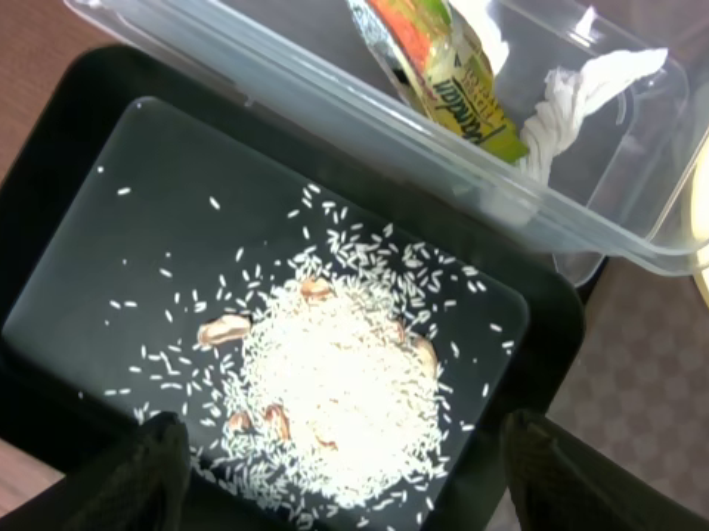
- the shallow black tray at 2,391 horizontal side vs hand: left
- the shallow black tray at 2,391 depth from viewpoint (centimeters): 25
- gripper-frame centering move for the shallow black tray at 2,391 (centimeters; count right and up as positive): (-18, -9)
